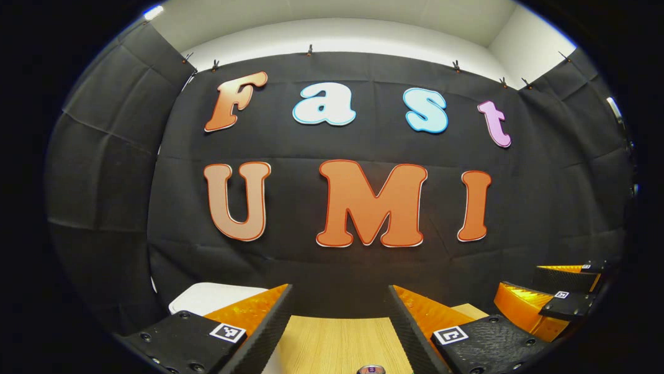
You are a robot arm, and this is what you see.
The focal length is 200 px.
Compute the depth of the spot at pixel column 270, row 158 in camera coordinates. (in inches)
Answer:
about 28.5 in
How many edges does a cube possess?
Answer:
A cube possesses twelve edges.
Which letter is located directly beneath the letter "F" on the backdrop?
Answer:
The letter "U" is located directly beneath the letter "F".
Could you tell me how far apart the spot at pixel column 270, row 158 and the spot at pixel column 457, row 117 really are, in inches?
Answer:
about 32.8 in
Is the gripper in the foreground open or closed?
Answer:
The gripper is open.
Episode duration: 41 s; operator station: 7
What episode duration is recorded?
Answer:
41 s
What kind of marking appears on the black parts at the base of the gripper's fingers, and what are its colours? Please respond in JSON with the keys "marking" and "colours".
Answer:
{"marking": "square fiducial marker", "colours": ["black", "white"]}
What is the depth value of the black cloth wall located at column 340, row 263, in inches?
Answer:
about 26.5 in
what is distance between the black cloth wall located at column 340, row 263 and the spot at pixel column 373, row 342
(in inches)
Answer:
about 15.6 in
